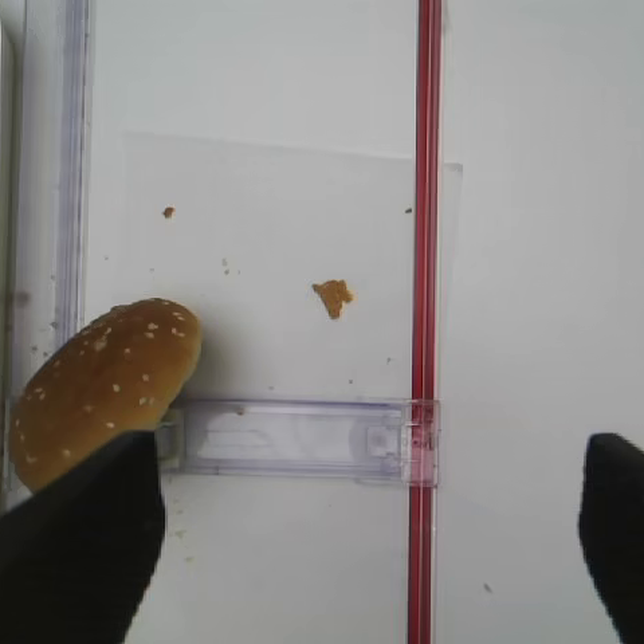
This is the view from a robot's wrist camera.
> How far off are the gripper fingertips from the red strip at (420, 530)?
7.5 in
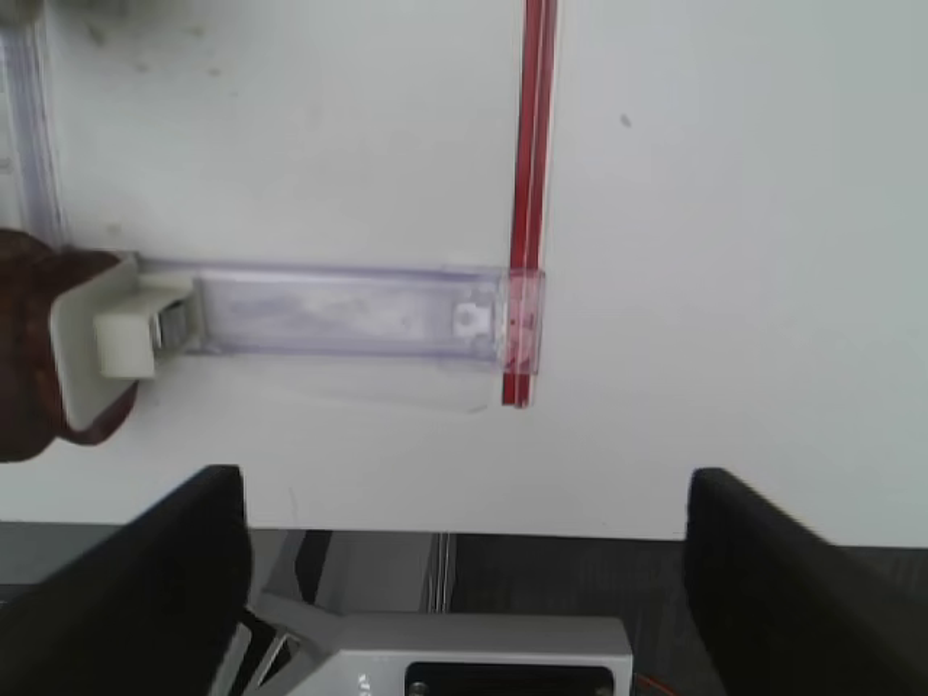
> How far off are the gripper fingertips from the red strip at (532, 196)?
5.8 in
